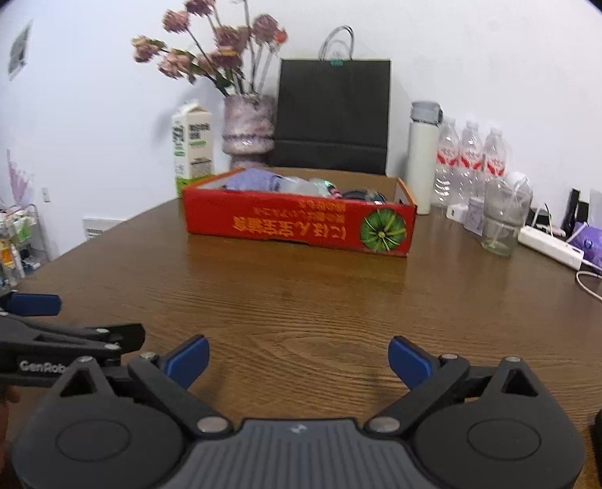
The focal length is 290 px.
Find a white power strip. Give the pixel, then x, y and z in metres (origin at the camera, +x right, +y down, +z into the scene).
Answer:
[551,247], at (0.462, -0.008, 0.395)

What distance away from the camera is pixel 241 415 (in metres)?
0.152

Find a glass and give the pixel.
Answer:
(500,221)

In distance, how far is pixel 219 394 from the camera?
16.7 cm

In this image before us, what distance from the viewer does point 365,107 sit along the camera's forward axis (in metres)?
0.557

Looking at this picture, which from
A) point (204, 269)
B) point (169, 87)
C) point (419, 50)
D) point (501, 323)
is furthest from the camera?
point (169, 87)

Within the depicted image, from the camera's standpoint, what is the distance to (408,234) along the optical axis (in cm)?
35.1

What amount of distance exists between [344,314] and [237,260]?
0.503 feet

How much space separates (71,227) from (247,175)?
1.200m

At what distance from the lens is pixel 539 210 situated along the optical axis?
1.883ft

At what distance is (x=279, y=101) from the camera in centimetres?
60.5

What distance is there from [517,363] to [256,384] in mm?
157

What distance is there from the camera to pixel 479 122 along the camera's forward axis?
582 millimetres

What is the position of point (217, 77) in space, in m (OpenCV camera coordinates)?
(-0.195, -0.399, 0.595)

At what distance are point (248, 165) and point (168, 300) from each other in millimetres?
481

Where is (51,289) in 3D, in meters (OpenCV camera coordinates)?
(-0.314, 0.049, 0.266)

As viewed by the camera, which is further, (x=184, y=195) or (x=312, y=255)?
(x=184, y=195)

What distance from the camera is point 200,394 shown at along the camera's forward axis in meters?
0.164

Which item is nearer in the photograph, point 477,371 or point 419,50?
point 477,371
